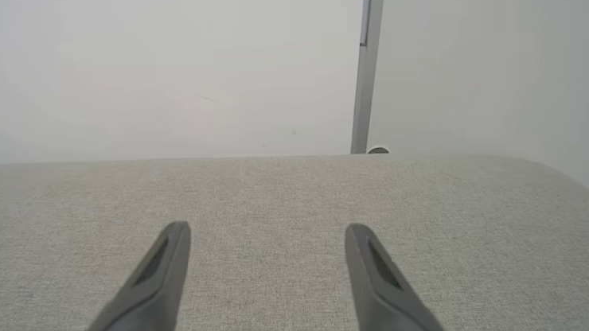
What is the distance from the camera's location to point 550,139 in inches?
29.72

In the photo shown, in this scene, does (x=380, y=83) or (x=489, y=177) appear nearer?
(x=489, y=177)

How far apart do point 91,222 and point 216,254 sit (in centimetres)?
11.9

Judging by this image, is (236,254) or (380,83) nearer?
(236,254)

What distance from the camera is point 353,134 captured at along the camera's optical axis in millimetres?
676

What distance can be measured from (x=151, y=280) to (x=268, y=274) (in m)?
0.20

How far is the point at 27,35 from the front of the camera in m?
0.54

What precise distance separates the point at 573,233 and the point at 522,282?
10.1cm

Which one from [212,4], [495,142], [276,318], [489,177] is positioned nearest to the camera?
[276,318]

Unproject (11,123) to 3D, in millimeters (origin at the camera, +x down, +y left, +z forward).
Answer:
(-68, 456, 592)

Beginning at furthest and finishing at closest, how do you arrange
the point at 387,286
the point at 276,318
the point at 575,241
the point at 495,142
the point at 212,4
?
1. the point at 495,142
2. the point at 212,4
3. the point at 575,241
4. the point at 276,318
5. the point at 387,286

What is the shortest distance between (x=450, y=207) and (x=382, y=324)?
1.019 ft

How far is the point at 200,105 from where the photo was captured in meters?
0.62

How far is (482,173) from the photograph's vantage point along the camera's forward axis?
1.458ft

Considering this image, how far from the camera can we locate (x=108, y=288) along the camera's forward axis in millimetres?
255

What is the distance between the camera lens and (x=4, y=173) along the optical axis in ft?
1.35

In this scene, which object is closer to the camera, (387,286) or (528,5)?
(387,286)

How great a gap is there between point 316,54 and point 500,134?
38.1cm

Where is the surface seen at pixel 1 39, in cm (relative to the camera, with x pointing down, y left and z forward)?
(-18.6, 43.1, 53.4)

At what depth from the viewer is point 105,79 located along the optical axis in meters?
0.58

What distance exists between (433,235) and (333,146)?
1.200 feet

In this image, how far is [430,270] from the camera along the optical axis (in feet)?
0.94

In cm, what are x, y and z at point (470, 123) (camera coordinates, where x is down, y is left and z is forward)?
(-7.5, -31.0, 72.3)
